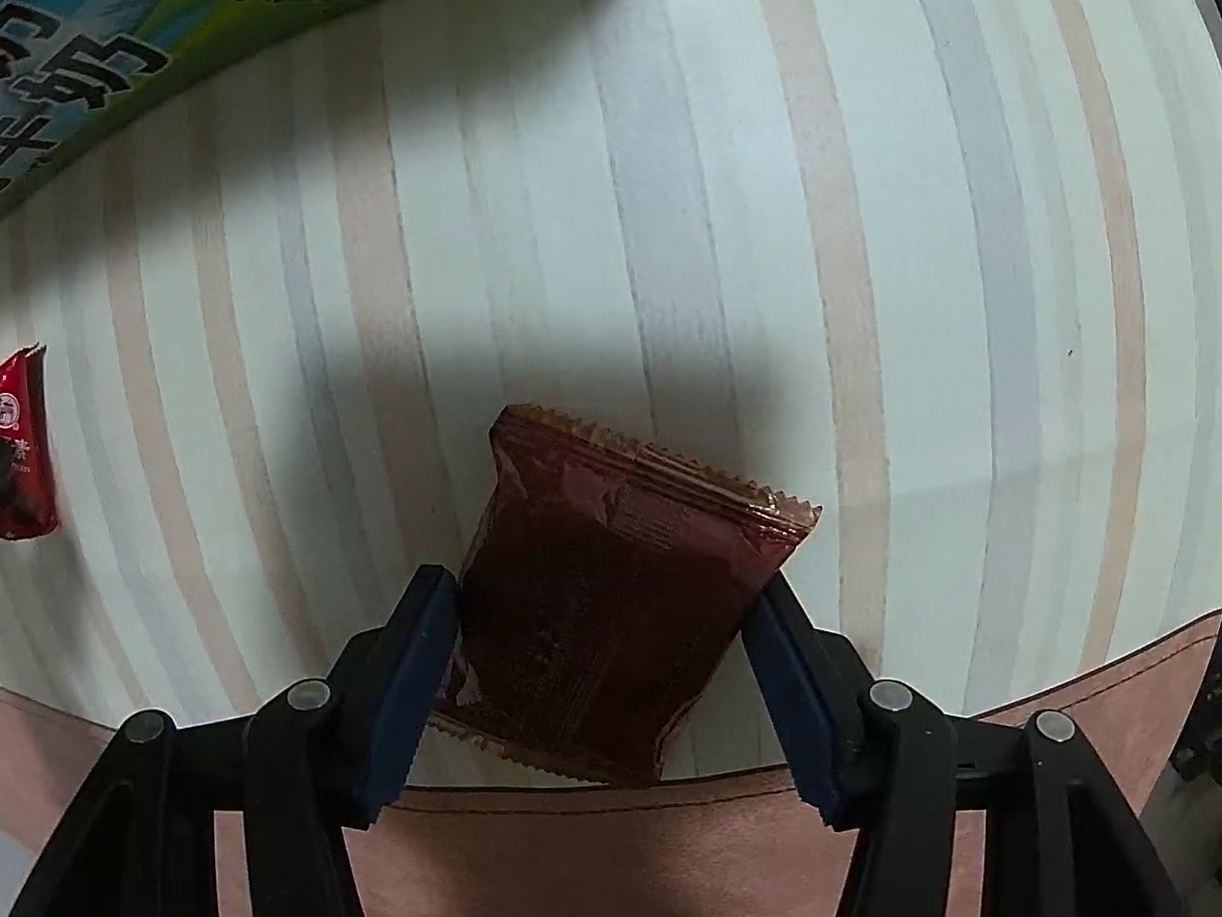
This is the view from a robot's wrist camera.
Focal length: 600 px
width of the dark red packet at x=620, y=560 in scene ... 5 cm.
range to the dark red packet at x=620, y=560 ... 10 cm.
